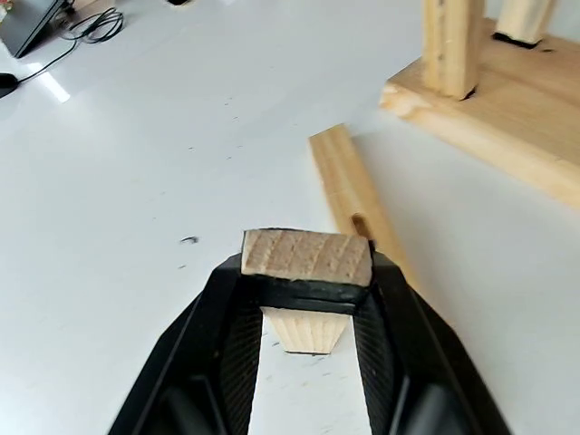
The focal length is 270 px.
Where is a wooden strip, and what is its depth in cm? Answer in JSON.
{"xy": [349, 189], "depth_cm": 18.5}
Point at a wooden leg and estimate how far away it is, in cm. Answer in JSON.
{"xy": [451, 22], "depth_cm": 17.6}
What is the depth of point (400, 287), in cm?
6.7
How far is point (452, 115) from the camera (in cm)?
20.4
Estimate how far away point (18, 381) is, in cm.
17.5
